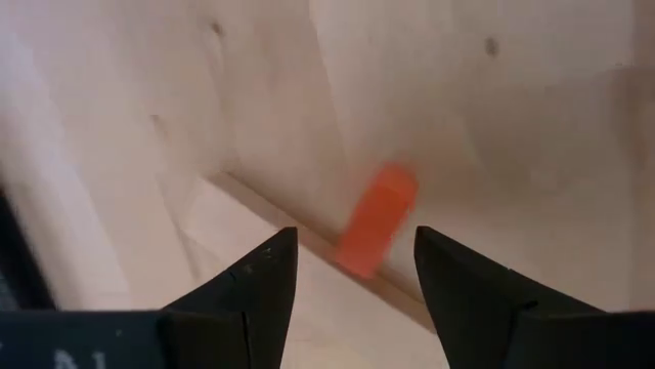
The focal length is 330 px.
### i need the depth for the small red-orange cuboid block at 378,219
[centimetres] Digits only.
12.6

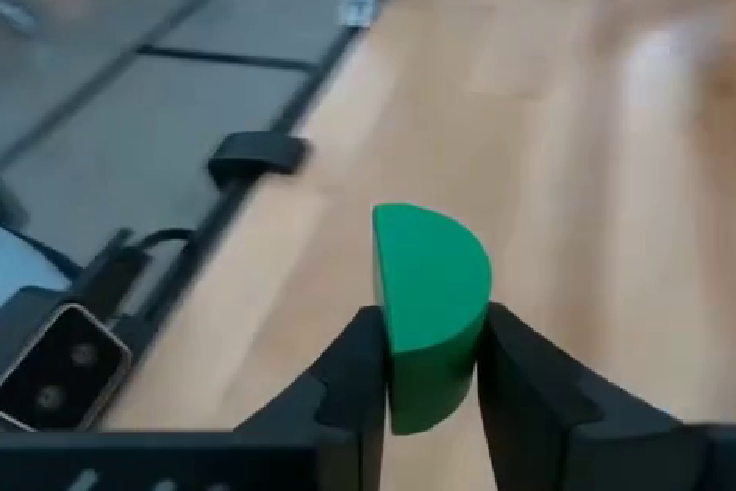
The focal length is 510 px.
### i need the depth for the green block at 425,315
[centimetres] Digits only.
8.7

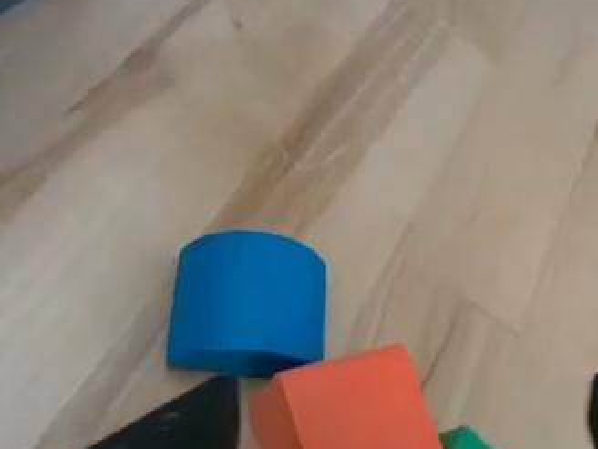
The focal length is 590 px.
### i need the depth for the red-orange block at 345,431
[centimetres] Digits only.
11.7

